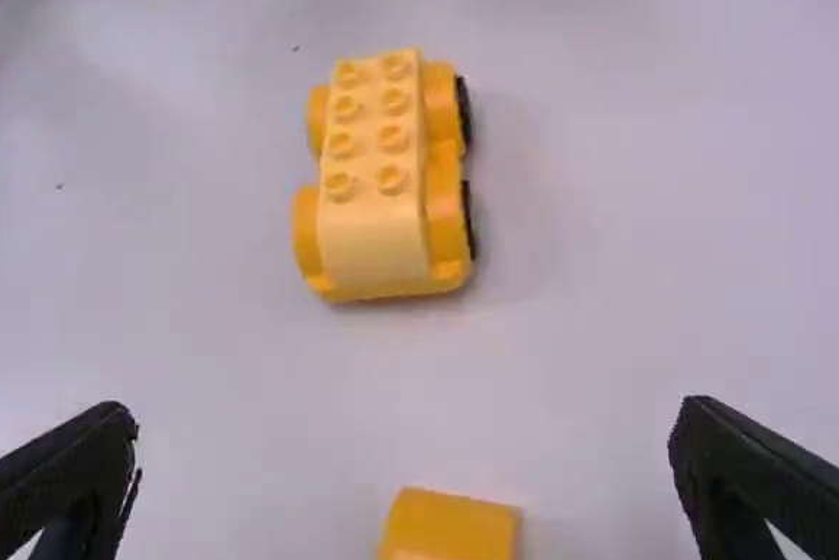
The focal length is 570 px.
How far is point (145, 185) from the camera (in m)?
0.25
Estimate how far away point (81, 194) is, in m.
0.26
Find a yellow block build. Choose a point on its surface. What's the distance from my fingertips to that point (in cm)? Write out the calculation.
Where the fingertips would meet: pixel (406, 431), depth ≈ 9.5 cm
Yellow block build: pixel (382, 227), depth ≈ 16.8 cm
Ahead = object depth - fingertip depth = 16.8 - 9.5 = 7.3 cm
Right of the fingertips ≈ -0.7 cm
Down from the fingertips ≈ -3.4 cm
Total distance = √(ahead² + right² + down²) = √(7.3² + (-0.7)² + (-3.4)²) = 8.1 cm
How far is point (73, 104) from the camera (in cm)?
29.9
